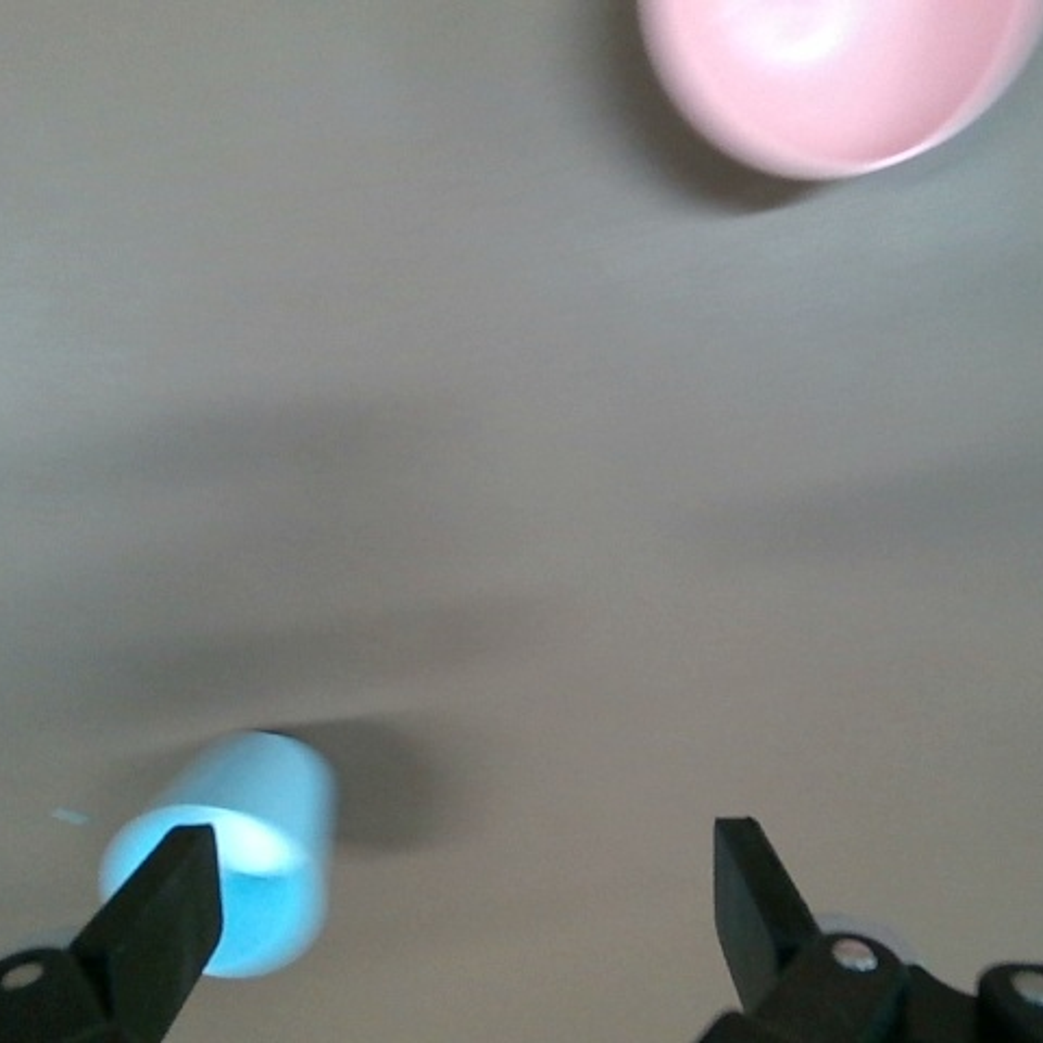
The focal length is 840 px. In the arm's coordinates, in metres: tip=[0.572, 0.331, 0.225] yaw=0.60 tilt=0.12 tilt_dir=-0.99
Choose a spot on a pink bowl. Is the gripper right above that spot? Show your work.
Pink bowl: at (809, 88)
Spot straight below the gripper: (498, 540)
Gap right in the picture ≈ 0.124 m
Gap up in the picture ≈ 0.183 m
Picture right, in the arm's axes = (cos(yaw), sin(yaw)) = (cos(0.60), sin(0.60)) = (0.825, 0.565)
Picture up, in the arm's axes = (-sin(yaw), cos(yaw)) = (-0.565, 0.825)
Move = gap right · picture right + gap up · picture up = 0.124 · (0.825, 0.565) + 0.183 · (-0.565, 0.825) = (-0.001, 0.221) m
Target = tip + move = (0.572, 0.331) + (-0.001, 0.221) = (0.571, 0.552) m
Length of the move = √((-0.001)² + 0.221²) = 0.221 m
Lined up (within 0.02 m)? 0.221 ≥ 0.02, so no
